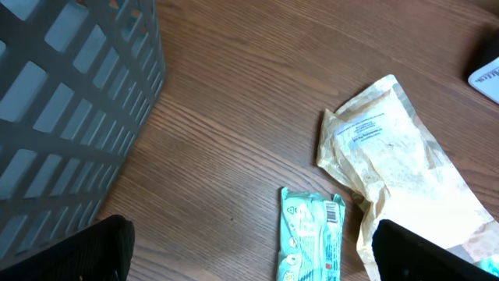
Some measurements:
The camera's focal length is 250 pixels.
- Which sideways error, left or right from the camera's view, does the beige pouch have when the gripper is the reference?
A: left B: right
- B: right
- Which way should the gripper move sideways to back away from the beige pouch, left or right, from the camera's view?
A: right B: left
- B: left
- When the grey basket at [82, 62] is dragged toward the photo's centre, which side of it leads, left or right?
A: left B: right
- B: right
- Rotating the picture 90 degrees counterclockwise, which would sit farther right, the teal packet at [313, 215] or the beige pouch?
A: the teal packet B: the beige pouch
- A: the teal packet
